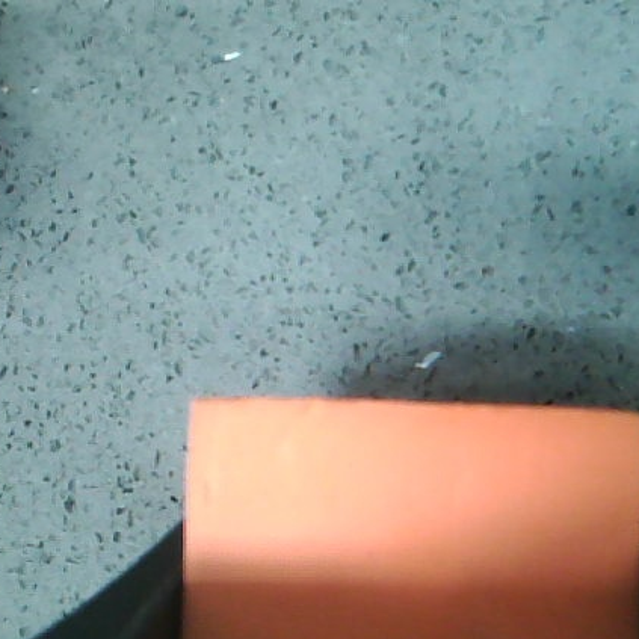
The camera's distance to the orange block comes out to 8.4 centimetres.
Laterally, the orange block lies away from the gripper tips by 0.3 centimetres to the left.
